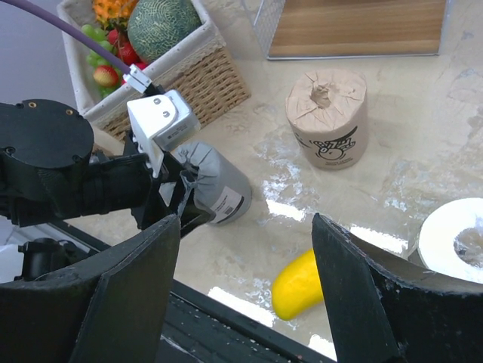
What's the sideways correction so the jaws line up with the grey paper towel roll seen at 223,189, in millimeters?

32 to the left

How far must I translate sideways so my jaws align with the wicker fruit basket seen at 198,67, in millimeters?

78 to the left

What is the Euclidean distance from the gripper fingertips to the tan printed roll seen at 326,103, in millimeters? Leave out the unit.

281

Horizontal alignment with the yellow mango requires moving which way, left or right?

right

How far ahead of the fingertips is the yellow mango, measured along the gripper's pointing direction, in millimeters? Leave out the unit.

59

How far must you still advance to be level with the grey paper towel roll seen at 223,189, in millimeters? Leave out the unit.

181

From the fingertips, how far forward (along the gripper axis) is the wicker fruit basket, in millimeters? Leave out the unit.

370

